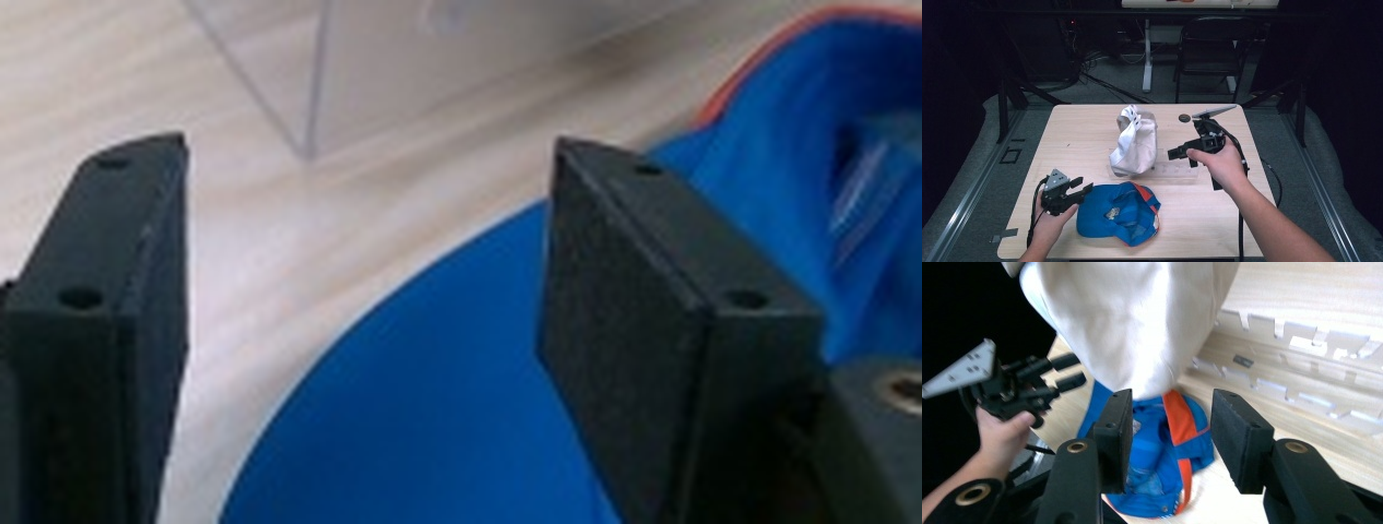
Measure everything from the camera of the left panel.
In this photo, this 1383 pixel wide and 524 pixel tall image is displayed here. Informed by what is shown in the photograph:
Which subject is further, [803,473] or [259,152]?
[259,152]

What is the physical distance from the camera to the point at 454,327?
193 millimetres

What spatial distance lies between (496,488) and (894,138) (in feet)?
0.336

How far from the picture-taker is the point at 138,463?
0.080 meters

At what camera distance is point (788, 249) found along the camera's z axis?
179 mm

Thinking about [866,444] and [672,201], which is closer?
[866,444]

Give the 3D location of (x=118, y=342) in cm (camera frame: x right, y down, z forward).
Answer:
(-2.6, 0.6, 7.6)

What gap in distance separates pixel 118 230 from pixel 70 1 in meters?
0.166

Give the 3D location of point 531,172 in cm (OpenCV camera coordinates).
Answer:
(1.4, -1.9, 23.0)

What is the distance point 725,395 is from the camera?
0.275 ft

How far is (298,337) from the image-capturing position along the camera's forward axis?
0.195m

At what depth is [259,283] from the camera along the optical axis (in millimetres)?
200

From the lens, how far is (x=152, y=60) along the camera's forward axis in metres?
0.226

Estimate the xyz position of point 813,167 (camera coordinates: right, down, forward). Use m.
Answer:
(0.062, -0.017, 0.199)

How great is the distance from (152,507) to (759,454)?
49 mm

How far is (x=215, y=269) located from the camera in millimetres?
199

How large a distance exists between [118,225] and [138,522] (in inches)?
1.00

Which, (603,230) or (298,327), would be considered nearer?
(603,230)

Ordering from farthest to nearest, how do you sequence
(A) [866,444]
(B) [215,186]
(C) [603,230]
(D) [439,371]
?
(B) [215,186] → (D) [439,371] → (C) [603,230] → (A) [866,444]

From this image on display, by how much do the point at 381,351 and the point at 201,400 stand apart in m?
0.033

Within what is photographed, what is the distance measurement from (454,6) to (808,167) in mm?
71

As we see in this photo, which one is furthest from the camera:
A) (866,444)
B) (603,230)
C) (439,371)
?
(439,371)

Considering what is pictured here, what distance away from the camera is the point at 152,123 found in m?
0.216
